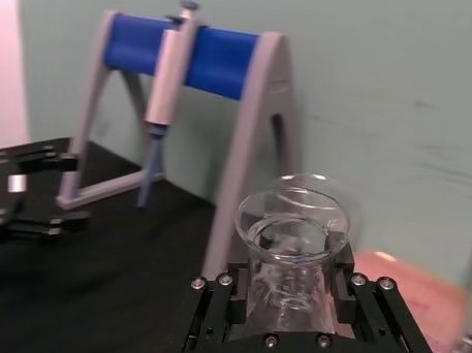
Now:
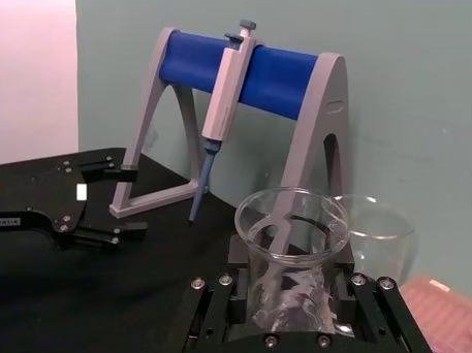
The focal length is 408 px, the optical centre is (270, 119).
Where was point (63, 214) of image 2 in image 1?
out of view
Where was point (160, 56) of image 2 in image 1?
[102, 40]
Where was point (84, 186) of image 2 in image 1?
[17, 177]
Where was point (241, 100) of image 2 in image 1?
[187, 83]
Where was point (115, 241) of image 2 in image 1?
[54, 231]
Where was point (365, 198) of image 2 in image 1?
[314, 176]
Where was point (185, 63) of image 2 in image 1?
[129, 47]
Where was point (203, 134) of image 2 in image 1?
[147, 118]
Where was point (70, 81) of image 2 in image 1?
[14, 70]
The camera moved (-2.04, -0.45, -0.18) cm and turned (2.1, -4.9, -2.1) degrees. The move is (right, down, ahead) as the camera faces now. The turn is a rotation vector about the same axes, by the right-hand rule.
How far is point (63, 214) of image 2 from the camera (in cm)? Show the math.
Same point in image 1: out of view, so can't triangulate
Estimated depth ≈ 34.5 cm
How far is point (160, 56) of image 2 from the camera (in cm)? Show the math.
Same point in image 1: (102, 40)
Lens distortion: small
Without the rotation = (102, 40) rotated by (-2.1, 4.9, 2.1) degrees = (145, 52)
Parallax in x = 145 − 160 = -15 px
Pixels from centre = 145 − 270 = -125 px
Depth = (focal length × move right − pixels from centre × move ahead) ÷ parallax = (408 × (-2.04) − (-125) × (-0.18)) ÷ (-15) = (-832.32 − 22.5) ÷ (-15) = -854.82 ÷ (-15) = 57.0 cm
